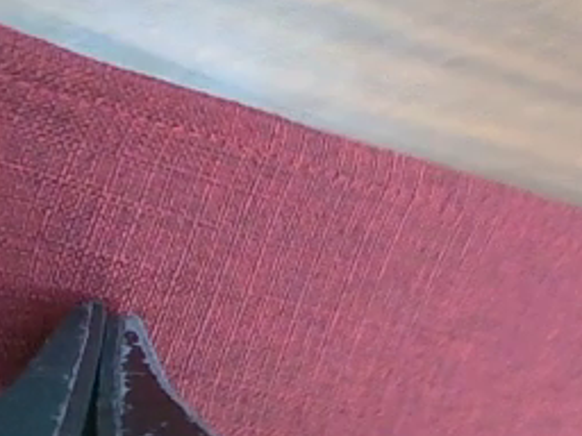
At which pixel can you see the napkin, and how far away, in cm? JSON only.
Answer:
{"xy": [321, 273], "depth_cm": 16.6}

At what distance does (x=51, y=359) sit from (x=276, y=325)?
5.7 centimetres

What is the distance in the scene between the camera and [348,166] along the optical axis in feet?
0.54

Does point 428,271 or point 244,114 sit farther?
point 428,271

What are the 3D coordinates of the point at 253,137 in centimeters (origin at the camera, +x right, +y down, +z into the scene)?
(-0.7, -1.4, 15.4)

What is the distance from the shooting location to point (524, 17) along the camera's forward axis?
17.9 cm

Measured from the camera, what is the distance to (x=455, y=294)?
0.18 meters

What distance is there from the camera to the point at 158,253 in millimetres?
150

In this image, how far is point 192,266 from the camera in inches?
6.03

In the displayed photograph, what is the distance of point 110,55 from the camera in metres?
0.14

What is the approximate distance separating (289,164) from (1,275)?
0.176 ft

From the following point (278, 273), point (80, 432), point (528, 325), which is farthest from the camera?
point (528, 325)

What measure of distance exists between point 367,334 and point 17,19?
0.286 ft

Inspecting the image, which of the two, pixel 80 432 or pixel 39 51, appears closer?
pixel 80 432

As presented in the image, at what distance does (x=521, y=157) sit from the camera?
185 mm

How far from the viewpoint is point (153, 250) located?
14.9 cm

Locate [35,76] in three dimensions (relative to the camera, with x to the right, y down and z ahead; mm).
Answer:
(-40, -22, 134)

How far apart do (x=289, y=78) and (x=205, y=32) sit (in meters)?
0.02
